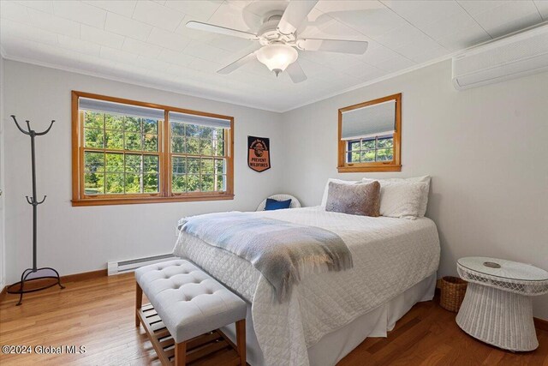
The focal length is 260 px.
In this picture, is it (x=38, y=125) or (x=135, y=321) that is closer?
(x=135, y=321)

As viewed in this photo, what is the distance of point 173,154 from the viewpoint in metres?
3.69

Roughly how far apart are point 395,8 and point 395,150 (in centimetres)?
160

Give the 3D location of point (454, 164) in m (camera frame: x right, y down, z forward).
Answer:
(1.77, -0.18, 2.59)

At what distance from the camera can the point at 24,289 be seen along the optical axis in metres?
2.69

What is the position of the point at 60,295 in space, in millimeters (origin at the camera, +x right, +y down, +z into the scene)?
(-2131, 1119, 2635)

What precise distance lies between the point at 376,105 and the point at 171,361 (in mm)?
3225

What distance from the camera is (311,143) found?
4.16 metres

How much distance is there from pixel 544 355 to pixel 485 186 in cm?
129

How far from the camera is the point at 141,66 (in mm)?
2850

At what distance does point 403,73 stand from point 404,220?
168 cm

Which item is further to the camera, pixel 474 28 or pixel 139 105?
pixel 139 105

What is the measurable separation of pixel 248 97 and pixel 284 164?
135 cm

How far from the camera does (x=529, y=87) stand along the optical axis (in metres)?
2.16

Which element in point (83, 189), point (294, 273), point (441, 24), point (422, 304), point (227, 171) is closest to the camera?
point (294, 273)

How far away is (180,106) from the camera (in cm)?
368

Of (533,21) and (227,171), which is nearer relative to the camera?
(533,21)

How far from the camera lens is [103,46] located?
241 centimetres

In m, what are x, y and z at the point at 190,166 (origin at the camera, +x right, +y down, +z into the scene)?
(-1.22, -0.24, 3.87)

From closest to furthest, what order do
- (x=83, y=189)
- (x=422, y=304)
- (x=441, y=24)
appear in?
(x=441, y=24)
(x=422, y=304)
(x=83, y=189)

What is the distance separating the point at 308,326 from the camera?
1442 mm

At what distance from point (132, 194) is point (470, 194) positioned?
149 inches

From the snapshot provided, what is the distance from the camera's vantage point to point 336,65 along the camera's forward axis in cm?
278
